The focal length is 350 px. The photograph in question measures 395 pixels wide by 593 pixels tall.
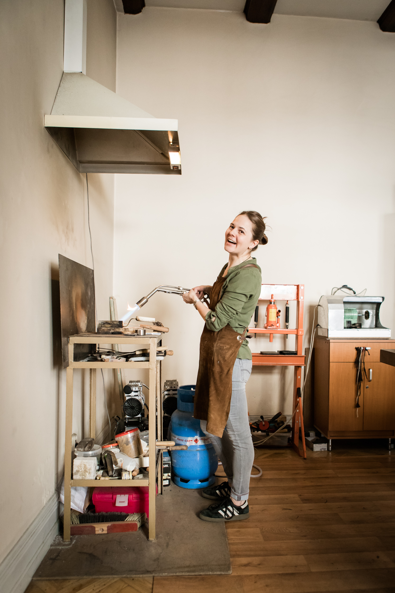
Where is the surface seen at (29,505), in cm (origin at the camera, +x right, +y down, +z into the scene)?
(-71, 88, 147)

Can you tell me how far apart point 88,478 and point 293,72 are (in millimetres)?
3849

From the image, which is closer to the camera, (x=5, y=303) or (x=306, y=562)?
(x=5, y=303)

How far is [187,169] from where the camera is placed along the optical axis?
11.0ft

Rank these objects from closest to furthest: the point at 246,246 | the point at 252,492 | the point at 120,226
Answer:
the point at 246,246
the point at 252,492
the point at 120,226

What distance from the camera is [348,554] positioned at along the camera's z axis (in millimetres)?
1598

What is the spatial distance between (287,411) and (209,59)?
11.5 ft

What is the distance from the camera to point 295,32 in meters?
3.46

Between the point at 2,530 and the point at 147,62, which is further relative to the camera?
the point at 147,62

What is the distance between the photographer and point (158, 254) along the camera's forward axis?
131 inches

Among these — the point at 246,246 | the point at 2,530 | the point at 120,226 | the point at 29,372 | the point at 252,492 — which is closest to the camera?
the point at 2,530

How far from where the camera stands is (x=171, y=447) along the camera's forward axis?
77.0 inches

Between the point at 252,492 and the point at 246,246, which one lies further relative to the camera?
the point at 252,492

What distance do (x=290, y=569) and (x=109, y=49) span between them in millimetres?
3815

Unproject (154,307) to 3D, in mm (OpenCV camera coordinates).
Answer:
(-405, 106, 3285)

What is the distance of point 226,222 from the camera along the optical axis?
335 centimetres

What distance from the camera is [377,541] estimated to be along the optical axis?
1694mm

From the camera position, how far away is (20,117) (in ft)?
4.56

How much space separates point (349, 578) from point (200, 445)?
96 centimetres

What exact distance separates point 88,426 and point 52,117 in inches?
73.3

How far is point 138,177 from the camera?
3.33 metres

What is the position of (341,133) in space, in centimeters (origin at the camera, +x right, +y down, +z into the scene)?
(143, -162, 346)

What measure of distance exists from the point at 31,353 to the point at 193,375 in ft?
6.51
